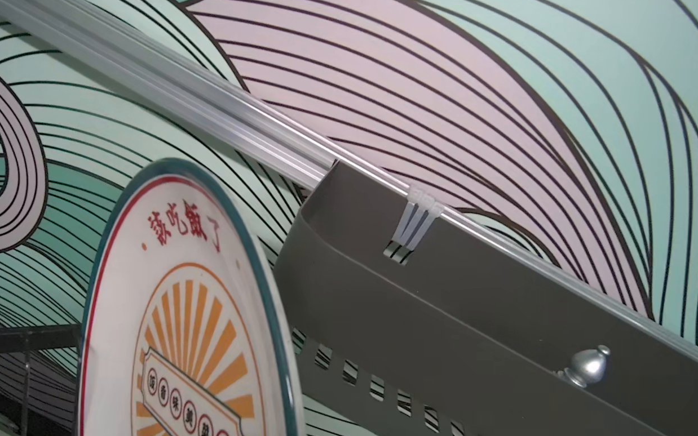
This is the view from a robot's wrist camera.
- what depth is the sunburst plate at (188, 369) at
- 15.4 cm
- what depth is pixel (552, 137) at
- 26.3 cm
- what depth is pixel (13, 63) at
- 28.6 cm
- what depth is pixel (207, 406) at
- 14.2 cm
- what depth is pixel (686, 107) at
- 25.1 cm
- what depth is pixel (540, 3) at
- 24.4 cm
